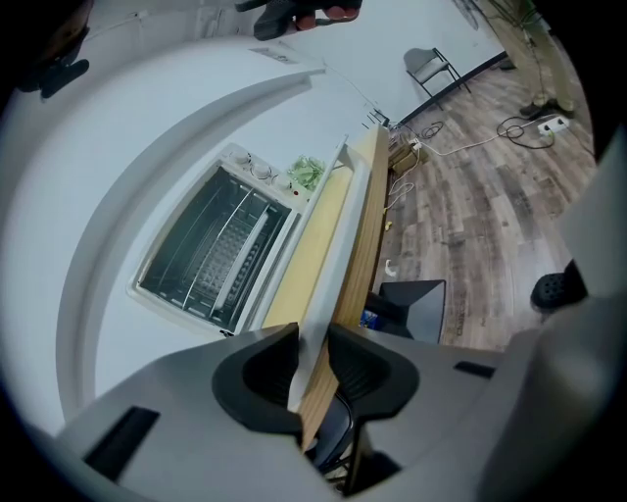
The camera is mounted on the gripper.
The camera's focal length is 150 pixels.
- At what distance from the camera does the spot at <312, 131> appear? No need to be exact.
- About 106 cm
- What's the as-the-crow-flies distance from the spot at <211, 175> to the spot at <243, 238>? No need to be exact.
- About 28 cm
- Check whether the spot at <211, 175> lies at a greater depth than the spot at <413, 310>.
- No
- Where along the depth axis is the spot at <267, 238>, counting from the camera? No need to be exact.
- About 39 cm
